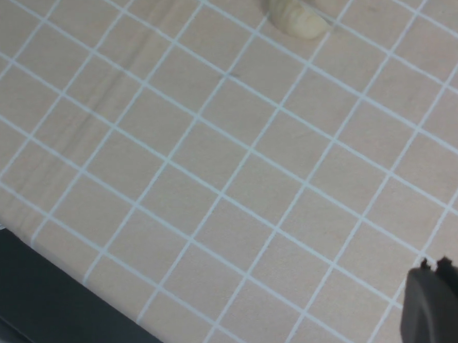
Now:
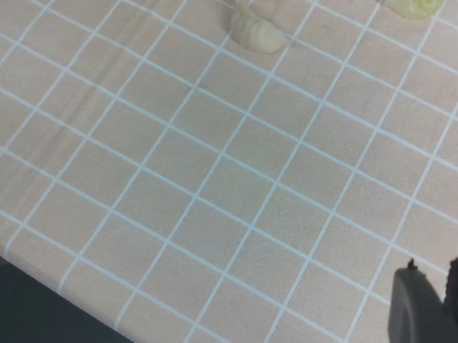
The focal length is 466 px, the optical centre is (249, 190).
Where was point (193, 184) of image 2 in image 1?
[220, 181]
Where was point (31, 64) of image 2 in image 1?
[57, 44]
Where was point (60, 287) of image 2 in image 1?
[84, 280]
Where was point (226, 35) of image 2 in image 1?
[264, 17]
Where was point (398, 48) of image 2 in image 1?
[449, 37]
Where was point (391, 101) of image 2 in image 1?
[436, 98]
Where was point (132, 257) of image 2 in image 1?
[156, 253]
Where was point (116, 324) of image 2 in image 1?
[139, 320]
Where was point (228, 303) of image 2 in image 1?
[249, 305]
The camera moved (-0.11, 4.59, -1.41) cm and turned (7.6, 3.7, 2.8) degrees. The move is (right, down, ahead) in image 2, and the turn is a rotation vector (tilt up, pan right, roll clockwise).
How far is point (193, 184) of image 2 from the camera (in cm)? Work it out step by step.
Match in image 1: (220, 181)
Lens distortion: small
Corrected for the turn = (220, 181) rotated by (-7.6, -3.7, -2.8) degrees = (190, 245)
Shift in y = 245 - 184 = 61 px
Pixels from centre = 245 - 190 = 55 px
Depth = (focal length * move down - pixels from centre * move ahead) / shift = (466 * 4.59 - 55 * (-1.41)) / 61 = (2138.94 - (-77.55)) / 61 = 2216.49 / 61 = 36.3 cm
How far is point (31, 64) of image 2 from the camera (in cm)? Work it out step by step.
Match in image 1: (57, 44)
Lens distortion: small
Corrected for the turn = (57, 44) rotated by (-7.6, -3.7, -2.8) degrees = (22, 116)
Shift in y = 116 - 64 = 52 px
Pixels from centre = 116 - 190 = -74 px
Depth = (focal length * move down - pixels from centre * move ahead) / shift = (466 * 4.59 - (-74) * (-1.41)) / 52 = (2138.94 - 104.34) / 52 = 2034.6 / 52 = 39.1 cm
